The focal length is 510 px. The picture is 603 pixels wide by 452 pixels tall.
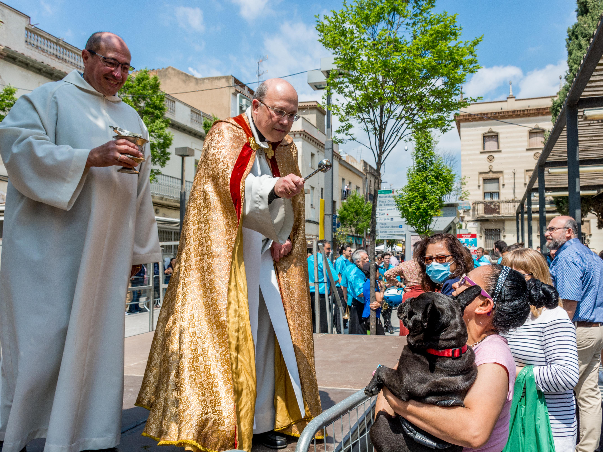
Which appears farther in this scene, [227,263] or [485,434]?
[227,263]

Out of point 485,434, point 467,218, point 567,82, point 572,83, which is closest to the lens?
point 485,434

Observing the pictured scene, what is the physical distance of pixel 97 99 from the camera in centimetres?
279

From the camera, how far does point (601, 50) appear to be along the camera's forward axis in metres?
5.04

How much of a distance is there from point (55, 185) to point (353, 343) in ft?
14.2

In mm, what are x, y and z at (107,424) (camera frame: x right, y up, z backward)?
(-947, -969, -2519)

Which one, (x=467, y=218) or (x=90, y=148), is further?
(x=467, y=218)

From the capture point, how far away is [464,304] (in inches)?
79.0

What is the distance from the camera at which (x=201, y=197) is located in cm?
280

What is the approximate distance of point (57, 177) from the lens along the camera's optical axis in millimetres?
2427

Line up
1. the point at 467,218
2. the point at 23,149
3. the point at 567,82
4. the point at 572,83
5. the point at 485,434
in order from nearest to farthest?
the point at 485,434 < the point at 23,149 < the point at 572,83 < the point at 567,82 < the point at 467,218

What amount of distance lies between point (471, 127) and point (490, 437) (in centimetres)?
4352

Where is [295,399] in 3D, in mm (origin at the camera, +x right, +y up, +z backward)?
(-31, -983, -2900)

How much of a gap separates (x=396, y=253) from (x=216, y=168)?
40.9 m

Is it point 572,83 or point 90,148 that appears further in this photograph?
point 572,83

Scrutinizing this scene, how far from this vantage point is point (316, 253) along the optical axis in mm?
8286

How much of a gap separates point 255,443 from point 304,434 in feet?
4.93

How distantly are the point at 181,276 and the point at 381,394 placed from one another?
1303mm

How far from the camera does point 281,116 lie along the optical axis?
2.89 meters

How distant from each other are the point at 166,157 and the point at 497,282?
17.5m

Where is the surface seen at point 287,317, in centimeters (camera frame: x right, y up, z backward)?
(-8, -53, -297)

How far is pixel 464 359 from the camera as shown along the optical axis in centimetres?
167

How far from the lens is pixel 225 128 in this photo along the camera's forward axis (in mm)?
2907
